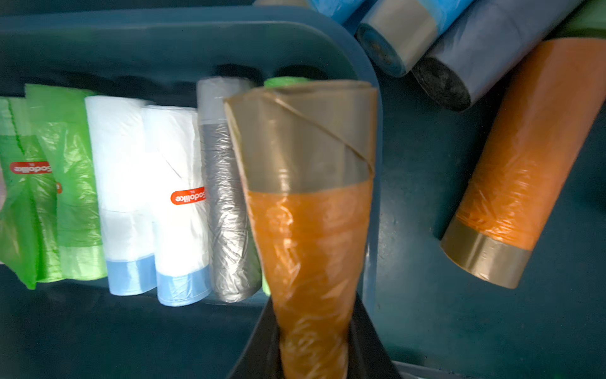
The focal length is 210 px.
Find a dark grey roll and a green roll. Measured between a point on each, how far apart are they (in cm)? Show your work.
Dark grey roll: at (234, 258), depth ~ 15.9 cm
Green roll: at (57, 108), depth ~ 15.9 cm
Offset across the image ~ 16.9 cm
Depth offset = 15.9 - 15.9 = 0.0 cm
Straight-line distance = sqrt(offset across the image**2 + depth offset**2) = sqrt(16.9**2 + 0.0**2) = 16.9 cm
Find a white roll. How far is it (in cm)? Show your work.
Position in the image: (116, 130)
Opposite edges: (116, 97), (141, 293)
Apparent span = sqrt((141 - 116)**2 + (293 - 97)**2) = 198 px
Actual span ~ 14.6 cm
Distance from the camera = focal length * actual span / apparent span = 210 * 14.6 / 198 = 15.5 cm
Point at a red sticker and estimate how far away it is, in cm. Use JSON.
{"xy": [188, 196], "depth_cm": 16.2}
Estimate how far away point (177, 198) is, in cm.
16.0
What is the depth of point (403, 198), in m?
0.186
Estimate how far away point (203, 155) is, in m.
0.158
